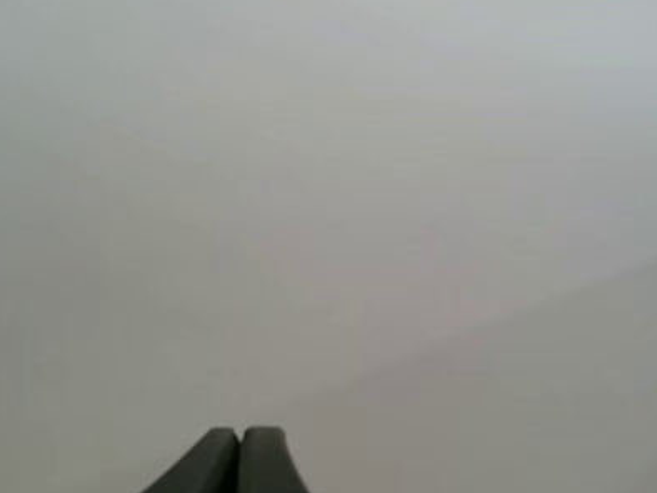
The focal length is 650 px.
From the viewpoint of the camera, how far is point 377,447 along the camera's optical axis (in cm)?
42.9

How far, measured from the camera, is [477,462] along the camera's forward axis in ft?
1.430

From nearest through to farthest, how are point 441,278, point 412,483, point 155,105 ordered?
point 155,105 < point 441,278 < point 412,483

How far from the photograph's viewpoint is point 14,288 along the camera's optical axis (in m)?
0.388

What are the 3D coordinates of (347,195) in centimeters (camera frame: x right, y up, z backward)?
(1.1, 3.0, -38.4)

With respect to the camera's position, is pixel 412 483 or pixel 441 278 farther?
pixel 412 483

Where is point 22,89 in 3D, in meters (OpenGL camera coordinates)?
(-0.170, 0.087, -0.359)

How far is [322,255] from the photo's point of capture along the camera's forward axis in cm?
39.3

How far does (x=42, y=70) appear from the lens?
35.7cm

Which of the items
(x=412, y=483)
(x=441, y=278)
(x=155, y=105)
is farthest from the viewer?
(x=412, y=483)

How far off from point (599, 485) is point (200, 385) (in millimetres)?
286

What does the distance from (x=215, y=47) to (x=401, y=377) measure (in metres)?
0.230

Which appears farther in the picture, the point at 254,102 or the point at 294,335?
the point at 294,335

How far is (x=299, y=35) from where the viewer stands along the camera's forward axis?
360 millimetres

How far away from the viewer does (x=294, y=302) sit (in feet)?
1.311

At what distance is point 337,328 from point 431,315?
2.34 inches

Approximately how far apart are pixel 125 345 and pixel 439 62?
254mm

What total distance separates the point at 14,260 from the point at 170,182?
4.24 inches

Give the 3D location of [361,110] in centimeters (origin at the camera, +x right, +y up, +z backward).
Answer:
(1.8, 7.7, -37.2)

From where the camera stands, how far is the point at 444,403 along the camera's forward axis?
423mm

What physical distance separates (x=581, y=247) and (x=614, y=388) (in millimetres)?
104

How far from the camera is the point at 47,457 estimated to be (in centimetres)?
42.0
